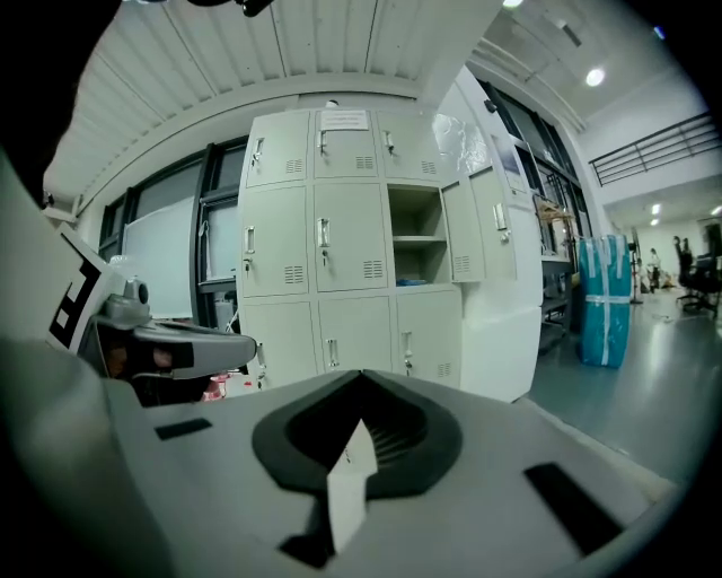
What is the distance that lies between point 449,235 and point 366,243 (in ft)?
1.183

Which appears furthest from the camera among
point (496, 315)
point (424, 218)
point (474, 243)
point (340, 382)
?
point (424, 218)

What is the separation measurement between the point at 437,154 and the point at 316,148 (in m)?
0.555

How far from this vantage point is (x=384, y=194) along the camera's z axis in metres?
0.625

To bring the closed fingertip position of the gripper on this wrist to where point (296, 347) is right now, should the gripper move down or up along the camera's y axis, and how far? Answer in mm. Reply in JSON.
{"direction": "down", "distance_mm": 174}

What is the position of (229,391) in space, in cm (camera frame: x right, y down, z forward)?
(-68.4, 54.5, 67.1)

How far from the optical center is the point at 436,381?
655 mm

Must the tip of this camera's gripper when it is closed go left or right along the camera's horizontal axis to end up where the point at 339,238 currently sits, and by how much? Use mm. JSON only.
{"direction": "left", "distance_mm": 74}

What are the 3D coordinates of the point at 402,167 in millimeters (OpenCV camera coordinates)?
(175, -507, 632)

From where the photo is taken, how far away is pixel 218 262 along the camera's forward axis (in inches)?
48.94

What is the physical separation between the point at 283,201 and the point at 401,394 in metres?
0.710

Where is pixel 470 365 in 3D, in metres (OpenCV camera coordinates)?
(0.479, 0.344, 0.629)

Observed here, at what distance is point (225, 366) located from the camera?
11.3 centimetres

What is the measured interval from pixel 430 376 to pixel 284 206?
0.913 m

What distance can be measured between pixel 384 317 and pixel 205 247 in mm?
1652

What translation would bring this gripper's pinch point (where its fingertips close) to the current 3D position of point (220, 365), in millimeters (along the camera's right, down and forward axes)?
(-109, 12, 3)

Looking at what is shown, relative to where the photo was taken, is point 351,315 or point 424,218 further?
point 424,218

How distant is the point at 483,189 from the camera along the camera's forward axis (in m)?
0.498

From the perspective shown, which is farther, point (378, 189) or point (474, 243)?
point (378, 189)

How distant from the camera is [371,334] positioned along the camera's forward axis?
623mm

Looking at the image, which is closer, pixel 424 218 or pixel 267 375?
pixel 267 375

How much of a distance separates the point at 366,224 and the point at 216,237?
1481 millimetres

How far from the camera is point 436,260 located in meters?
0.845

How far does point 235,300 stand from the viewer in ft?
4.335

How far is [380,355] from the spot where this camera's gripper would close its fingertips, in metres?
0.569

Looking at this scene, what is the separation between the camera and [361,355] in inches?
24.40

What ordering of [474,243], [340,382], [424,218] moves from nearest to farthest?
[340,382], [474,243], [424,218]
